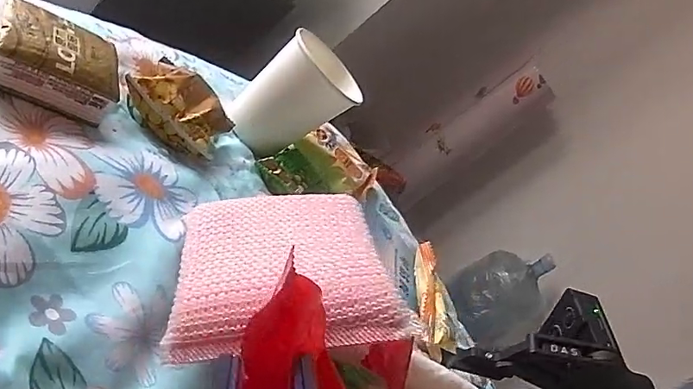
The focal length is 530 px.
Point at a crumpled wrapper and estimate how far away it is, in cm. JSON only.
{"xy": [174, 107], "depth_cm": 30.1}
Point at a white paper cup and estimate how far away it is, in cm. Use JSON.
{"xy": [299, 90], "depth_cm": 36.5}
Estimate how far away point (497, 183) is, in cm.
177.4
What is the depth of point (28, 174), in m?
0.205
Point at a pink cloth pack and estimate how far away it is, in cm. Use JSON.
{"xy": [260, 257], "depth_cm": 20.4}
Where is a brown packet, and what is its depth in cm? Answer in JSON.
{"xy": [53, 64], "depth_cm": 23.4}
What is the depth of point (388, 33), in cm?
145.9
